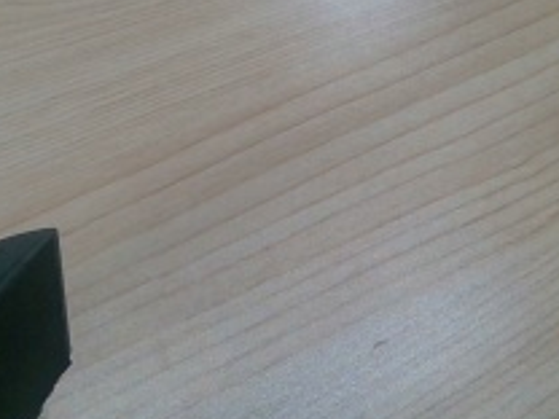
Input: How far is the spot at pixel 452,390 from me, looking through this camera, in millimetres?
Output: 139
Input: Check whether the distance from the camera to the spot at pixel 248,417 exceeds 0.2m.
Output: No.
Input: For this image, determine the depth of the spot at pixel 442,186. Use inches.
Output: 6.7
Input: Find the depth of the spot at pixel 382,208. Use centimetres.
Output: 16.7
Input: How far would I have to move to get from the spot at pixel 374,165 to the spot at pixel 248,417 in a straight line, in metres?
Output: 0.082
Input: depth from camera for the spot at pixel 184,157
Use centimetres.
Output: 18.1
